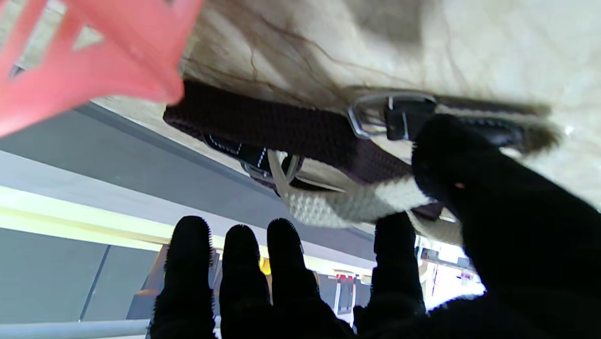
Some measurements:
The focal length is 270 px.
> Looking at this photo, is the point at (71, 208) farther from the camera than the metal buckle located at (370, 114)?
Yes.
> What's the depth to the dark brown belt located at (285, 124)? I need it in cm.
The distance between the lens and the dark brown belt located at (285, 124) is 16cm.
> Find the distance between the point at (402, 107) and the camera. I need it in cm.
The point at (402, 107) sits 13cm from the camera.
